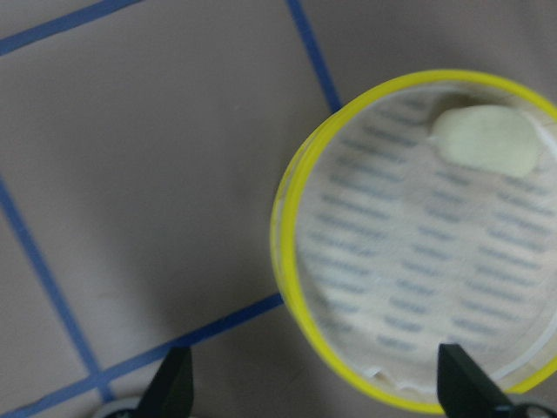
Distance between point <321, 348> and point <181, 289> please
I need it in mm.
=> ~121 mm
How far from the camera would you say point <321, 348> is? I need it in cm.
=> ~22.1 cm
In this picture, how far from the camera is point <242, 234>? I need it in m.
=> ~0.297 m
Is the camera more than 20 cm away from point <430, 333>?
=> yes
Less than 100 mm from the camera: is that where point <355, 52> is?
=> no
